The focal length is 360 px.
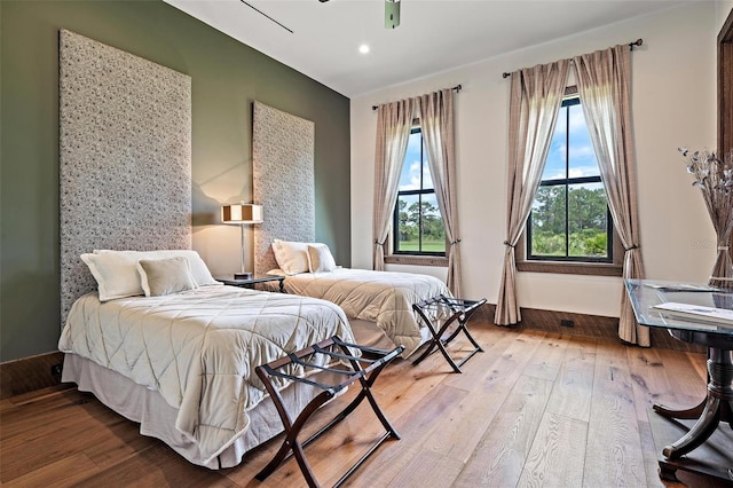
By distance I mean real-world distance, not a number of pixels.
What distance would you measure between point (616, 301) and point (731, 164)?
5.83 ft

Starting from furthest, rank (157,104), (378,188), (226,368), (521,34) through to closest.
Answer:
(378,188) → (521,34) → (157,104) → (226,368)

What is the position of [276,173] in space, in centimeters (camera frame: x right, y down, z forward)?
(-109, -86, 436)

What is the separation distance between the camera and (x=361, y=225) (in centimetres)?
551

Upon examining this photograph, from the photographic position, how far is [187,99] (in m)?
3.40

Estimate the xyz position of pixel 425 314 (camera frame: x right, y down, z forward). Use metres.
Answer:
(0.51, 0.61, 3.10)

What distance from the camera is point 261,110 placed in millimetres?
4145

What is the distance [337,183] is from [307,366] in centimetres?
390

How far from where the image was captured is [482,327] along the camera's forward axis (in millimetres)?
4215

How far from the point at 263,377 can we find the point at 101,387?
56.6 inches

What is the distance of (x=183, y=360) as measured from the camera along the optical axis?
67.3 inches

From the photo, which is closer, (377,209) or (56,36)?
(56,36)

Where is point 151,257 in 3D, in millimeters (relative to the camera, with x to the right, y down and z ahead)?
(-1712, 105, 2854)

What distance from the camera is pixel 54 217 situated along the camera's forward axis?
8.54 ft

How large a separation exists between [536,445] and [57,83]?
392 centimetres

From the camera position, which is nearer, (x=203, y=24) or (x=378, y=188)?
(x=203, y=24)

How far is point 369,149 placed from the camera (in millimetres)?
5410

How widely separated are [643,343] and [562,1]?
10.7 ft

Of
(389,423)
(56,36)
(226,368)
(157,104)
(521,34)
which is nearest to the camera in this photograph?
(226,368)

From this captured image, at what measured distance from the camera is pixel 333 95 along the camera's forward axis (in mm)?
5285

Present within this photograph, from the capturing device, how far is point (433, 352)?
3287 millimetres

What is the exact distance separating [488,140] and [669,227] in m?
2.01

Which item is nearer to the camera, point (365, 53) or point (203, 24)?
point (203, 24)
